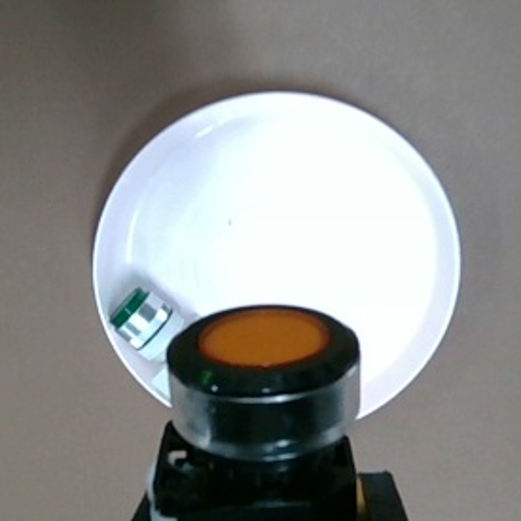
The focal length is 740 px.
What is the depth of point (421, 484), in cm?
43.4
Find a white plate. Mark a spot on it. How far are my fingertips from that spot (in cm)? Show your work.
Where the fingertips would meet: at (274, 508), depth ≈ 16.4 cm
White plate: at (273, 199), depth ≈ 37.0 cm
Forward = object depth − fingertip depth = 37.0 − 16.4 = 20.6 cm
Right of the fingertips ≈ -1.4 cm
Down from the fingertips ≈ -8.1 cm
Total distance = √(forward² + right² + down²) = √(20.6² + (-1.4)² + (-8.1)²) = 22.2 cm
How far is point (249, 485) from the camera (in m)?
0.125
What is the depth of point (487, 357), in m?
0.413
